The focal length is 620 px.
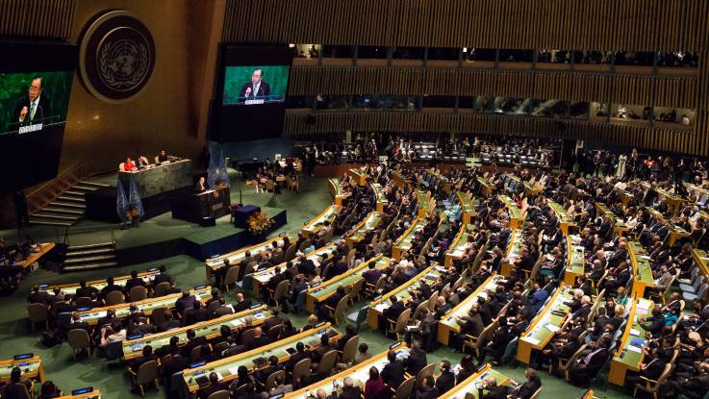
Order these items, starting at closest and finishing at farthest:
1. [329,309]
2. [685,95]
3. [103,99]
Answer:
[329,309]
[103,99]
[685,95]

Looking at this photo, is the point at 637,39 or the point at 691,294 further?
the point at 637,39

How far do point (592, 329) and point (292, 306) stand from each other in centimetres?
688

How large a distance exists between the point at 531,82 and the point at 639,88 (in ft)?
15.7

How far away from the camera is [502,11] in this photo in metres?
28.6

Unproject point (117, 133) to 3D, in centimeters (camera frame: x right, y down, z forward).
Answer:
(-881, -247, 2291)

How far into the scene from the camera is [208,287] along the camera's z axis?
47.5 ft

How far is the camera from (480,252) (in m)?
17.1

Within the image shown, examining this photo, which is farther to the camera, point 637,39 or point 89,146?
point 637,39

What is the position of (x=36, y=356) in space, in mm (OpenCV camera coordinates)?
(-5986, 2948, 11570)

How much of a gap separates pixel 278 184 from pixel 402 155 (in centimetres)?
692

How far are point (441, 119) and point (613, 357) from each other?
2125 cm

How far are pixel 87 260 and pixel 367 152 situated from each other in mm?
15768

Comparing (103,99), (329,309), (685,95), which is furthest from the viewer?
(685,95)

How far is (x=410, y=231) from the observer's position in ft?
62.8

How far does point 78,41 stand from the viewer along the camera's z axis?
66.8 ft

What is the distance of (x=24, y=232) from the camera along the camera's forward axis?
18922 millimetres

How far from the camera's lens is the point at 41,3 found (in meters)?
17.6

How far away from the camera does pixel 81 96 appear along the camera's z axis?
21.3m

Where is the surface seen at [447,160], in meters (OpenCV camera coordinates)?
(4.60, -1.95, 30.38)

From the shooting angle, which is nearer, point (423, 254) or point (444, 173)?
point (423, 254)

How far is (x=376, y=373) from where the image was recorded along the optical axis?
382 inches

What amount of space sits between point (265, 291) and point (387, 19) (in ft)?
57.3
